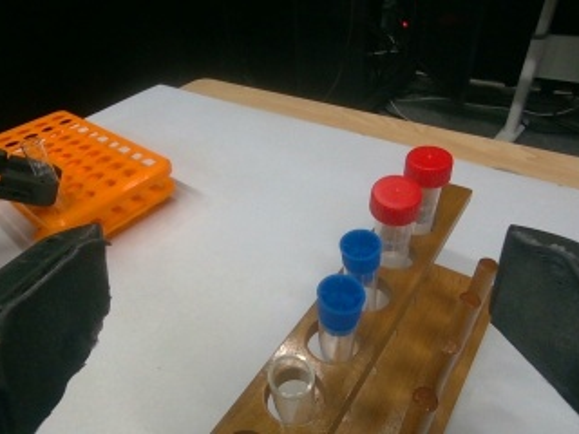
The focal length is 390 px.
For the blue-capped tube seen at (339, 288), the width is 1.3 centimetres.
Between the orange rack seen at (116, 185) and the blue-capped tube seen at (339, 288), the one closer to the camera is the blue-capped tube.
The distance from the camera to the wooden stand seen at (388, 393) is 21.3 centimetres.
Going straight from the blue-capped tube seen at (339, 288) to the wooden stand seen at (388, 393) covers 11.3 centimetres.
